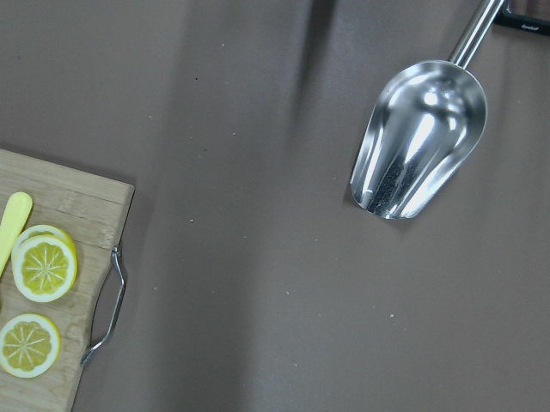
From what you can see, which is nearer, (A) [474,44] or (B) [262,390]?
(A) [474,44]

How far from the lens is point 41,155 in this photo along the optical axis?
0.40m

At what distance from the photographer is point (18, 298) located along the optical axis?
0.37 metres

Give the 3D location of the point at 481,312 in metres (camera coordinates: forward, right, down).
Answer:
(0.383, 0.199, 0.104)

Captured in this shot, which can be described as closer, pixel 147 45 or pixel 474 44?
pixel 474 44

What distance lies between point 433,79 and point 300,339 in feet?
0.90

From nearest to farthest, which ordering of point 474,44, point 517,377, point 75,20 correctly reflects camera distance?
point 474,44 < point 517,377 < point 75,20

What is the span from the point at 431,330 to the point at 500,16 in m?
0.32

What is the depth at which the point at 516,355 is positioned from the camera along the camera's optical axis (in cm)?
38.1

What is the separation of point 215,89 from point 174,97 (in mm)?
42

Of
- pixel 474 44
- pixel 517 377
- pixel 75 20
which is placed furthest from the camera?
pixel 75 20

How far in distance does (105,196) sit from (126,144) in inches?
2.28

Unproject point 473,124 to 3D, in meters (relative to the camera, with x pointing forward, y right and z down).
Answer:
(0.356, 0.176, -0.072)

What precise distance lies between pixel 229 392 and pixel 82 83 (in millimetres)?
340

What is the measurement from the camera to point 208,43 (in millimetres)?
403

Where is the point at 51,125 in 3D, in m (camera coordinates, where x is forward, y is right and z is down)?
(0.400, -0.226, -0.080)

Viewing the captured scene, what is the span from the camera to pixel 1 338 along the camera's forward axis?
1.203 ft

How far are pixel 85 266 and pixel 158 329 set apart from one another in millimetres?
92

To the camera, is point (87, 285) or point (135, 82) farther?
point (135, 82)

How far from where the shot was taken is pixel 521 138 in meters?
0.39

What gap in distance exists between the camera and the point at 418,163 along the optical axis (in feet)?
1.21

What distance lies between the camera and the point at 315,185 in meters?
0.39

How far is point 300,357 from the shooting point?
384 mm
